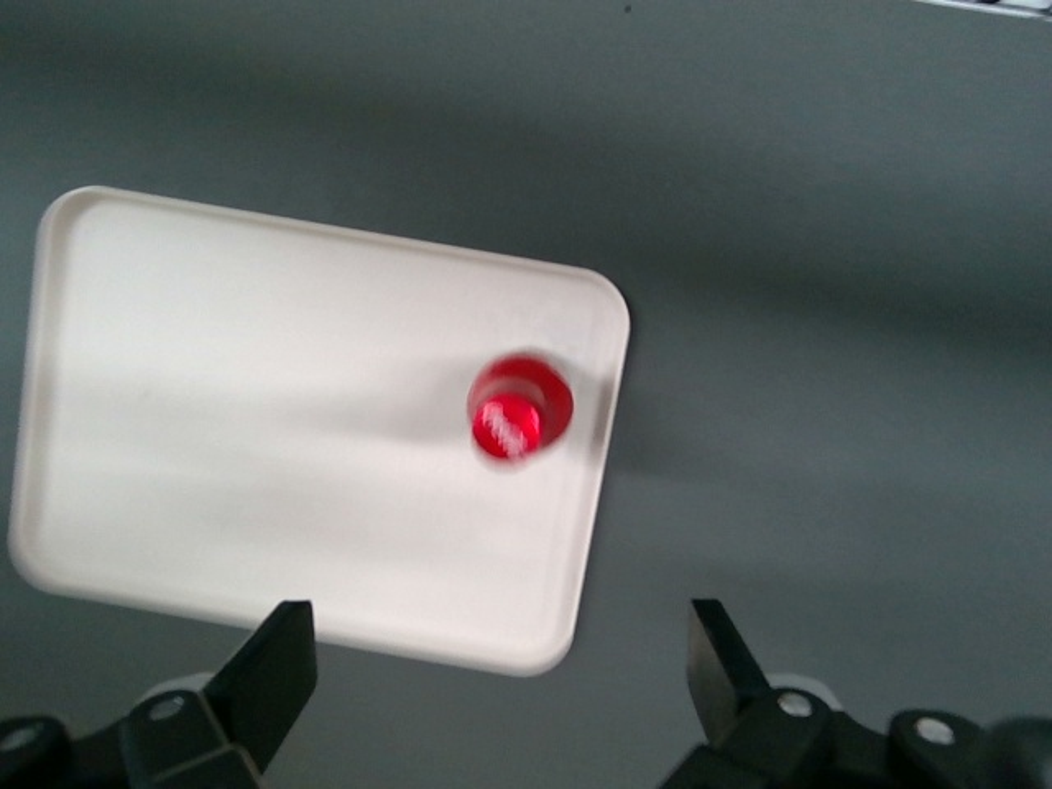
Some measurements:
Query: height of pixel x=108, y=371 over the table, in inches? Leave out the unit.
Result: 0.0
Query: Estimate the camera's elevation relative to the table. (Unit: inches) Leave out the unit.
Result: 16.4
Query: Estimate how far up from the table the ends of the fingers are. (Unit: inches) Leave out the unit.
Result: 10.5
